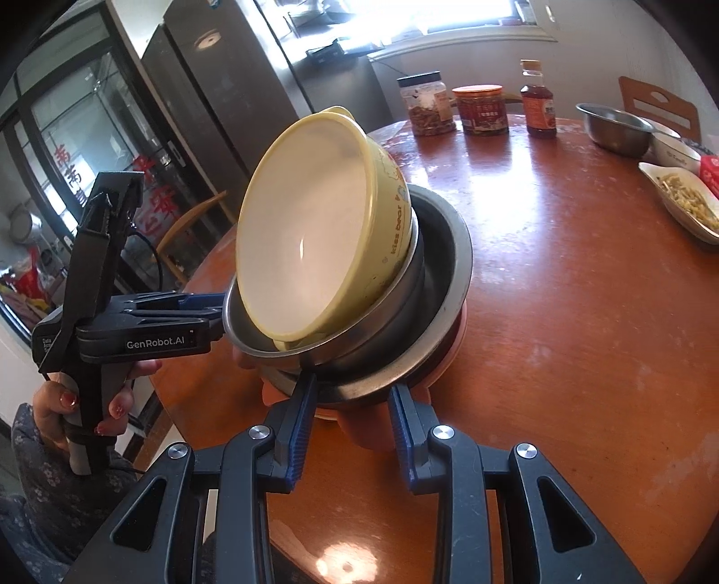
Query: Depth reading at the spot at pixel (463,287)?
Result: roughly 4.6 inches
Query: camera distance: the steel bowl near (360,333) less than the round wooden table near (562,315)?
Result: yep
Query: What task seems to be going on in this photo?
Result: Someone is using hand-held grippers to stack or unstack kitchenware on a table.
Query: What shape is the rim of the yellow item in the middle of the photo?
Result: Round
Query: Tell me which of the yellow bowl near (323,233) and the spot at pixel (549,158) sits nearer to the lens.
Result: the yellow bowl near (323,233)
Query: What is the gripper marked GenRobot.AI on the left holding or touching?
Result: Tilted, nested bowls
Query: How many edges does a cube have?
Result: 12
